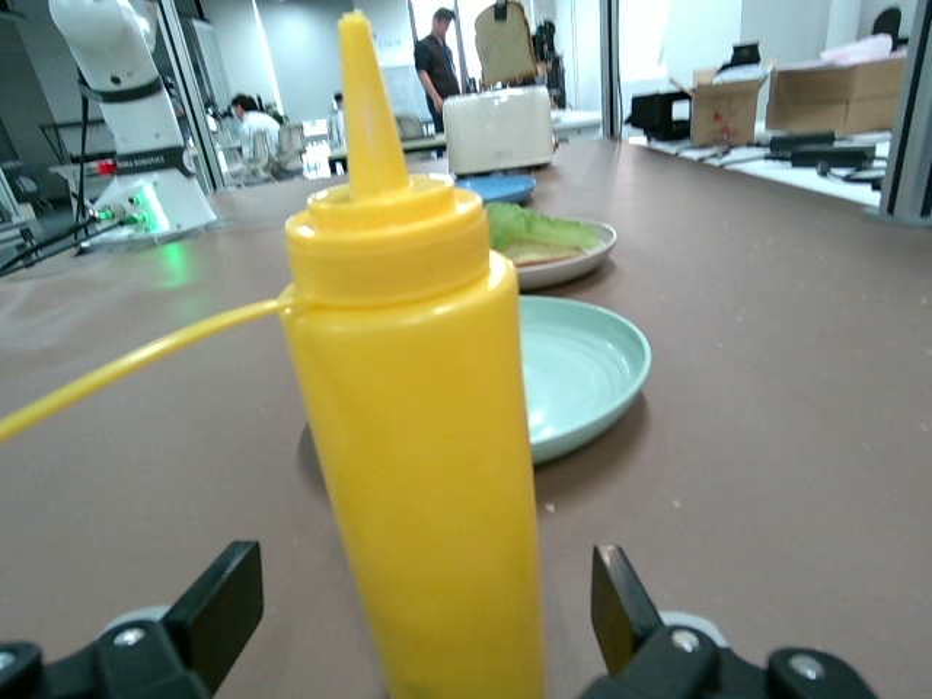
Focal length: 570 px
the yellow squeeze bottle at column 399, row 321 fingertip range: 4 inches
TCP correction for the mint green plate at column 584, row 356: 3 inches right and 1 inch up
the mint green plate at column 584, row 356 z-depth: 14 inches
